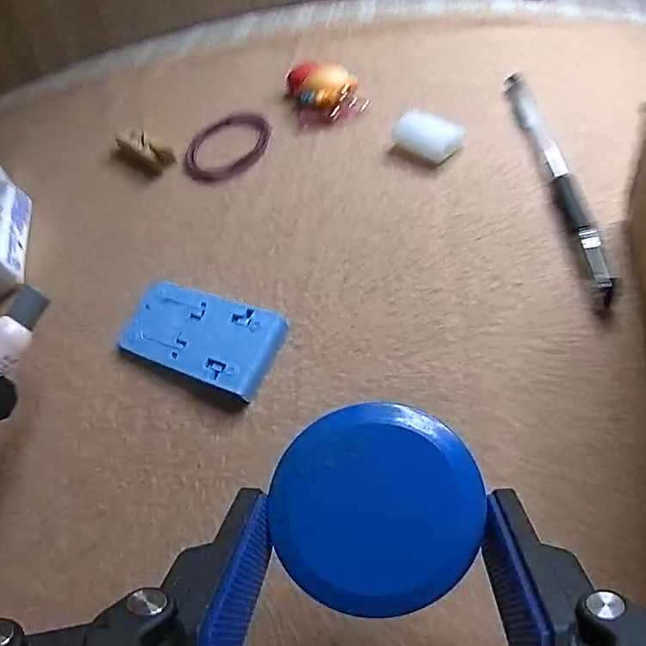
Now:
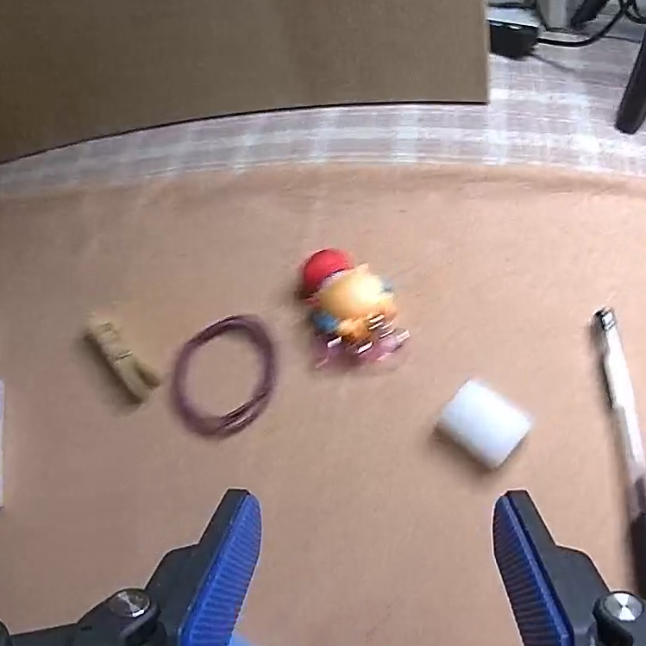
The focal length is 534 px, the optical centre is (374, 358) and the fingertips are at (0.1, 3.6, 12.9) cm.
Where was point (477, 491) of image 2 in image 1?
[426, 180]
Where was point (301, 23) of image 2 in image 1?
out of view
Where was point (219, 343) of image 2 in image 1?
[224, 131]
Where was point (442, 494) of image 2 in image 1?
[400, 184]
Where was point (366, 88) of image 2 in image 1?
out of view
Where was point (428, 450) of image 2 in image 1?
[387, 160]
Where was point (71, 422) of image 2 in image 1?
[96, 204]
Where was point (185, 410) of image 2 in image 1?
[196, 170]
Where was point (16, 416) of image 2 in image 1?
[45, 215]
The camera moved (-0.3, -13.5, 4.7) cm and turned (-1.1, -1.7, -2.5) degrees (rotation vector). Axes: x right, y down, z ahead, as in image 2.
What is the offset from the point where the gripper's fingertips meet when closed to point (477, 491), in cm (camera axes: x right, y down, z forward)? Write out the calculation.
Match in image 1: (426, 180)
Lens distortion: small
Without the rotation = (426, 180) rotated by (1.1, 1.7, 2.5) degrees = (450, 171)
Parallax in y = 171 − 491 = -320 px
Pixels from centre = 171 − 358 = -187 px
Depth = (focal length × move down − pixels from centre × move ahead) ÷ parallax = (534 × (-13.5) − (-187) × 4.7) ÷ (-320) = (-7209 − (-878.9)) ÷ (-320) = -6330.1 ÷ (-320) = 19.8 cm
Right of the camera ≈ 3.9 cm
Down from the camera ≈ 5.1 cm
From the fingertips = (right, down, depth) − fingertips = (3.9, 5.1, 19.8) − (0.1, 3.6, 12.9) = (3.8, 1.5, 6.9) cm
Between the fingers? no
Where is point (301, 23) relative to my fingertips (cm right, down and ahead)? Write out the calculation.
Match in image 1: out of view, so can't triangulate
Estimated depth ≈ 25.3 cm
Right of the camera ≈ -4.1 cm
Down from the camera ≈ -18.6 cm
From the fingertips = (right, down, depth) − fingertips = (-4.1, -18.6, 25.3) − (0.1, 3.6, 12.9) = (-4.2, -22.2, 12.4) cm
Between the fingers? no
